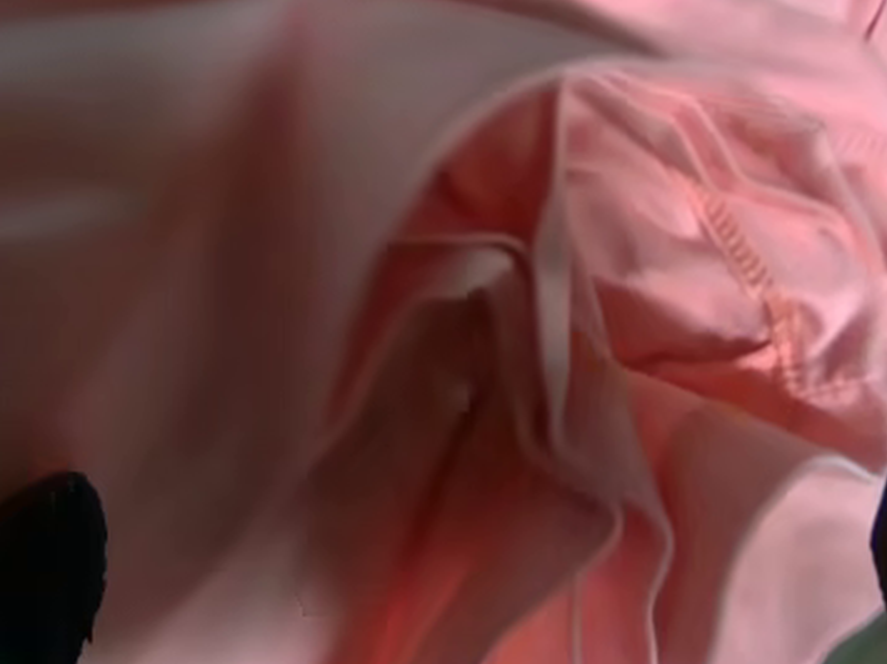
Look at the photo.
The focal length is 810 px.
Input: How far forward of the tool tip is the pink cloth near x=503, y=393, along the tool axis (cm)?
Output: 3.3 centimetres
